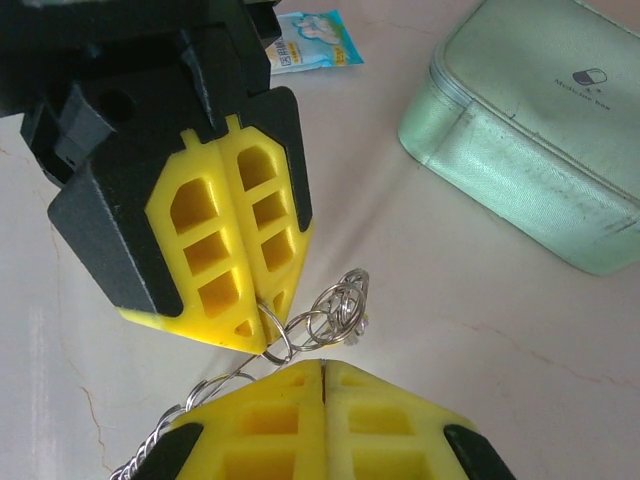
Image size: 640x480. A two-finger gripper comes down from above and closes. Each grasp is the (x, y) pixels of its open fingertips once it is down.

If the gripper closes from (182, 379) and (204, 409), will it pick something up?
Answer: Yes

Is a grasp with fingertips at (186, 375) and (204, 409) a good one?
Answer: Yes

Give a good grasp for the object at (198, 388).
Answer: [[189, 365], [205, 418]]

